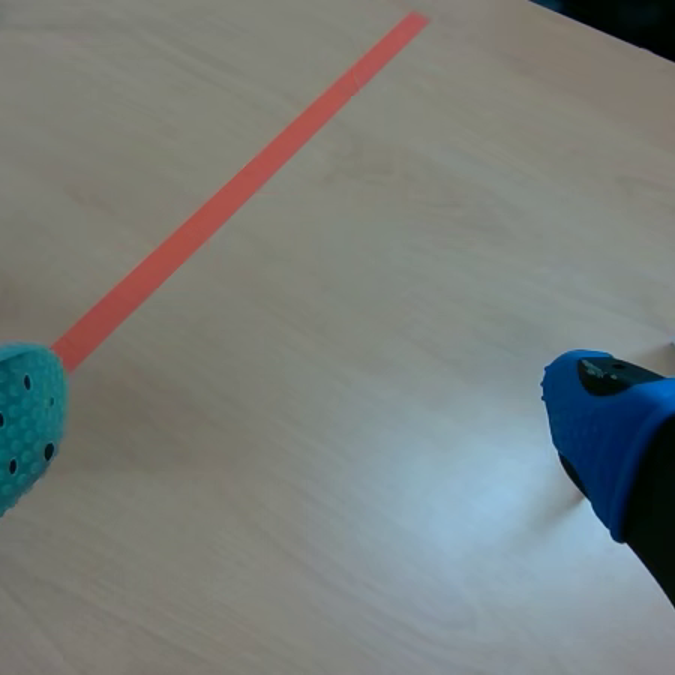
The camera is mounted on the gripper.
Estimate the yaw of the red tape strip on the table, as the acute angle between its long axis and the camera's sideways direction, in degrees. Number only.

58

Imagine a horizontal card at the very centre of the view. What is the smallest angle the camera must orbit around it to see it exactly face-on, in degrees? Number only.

31

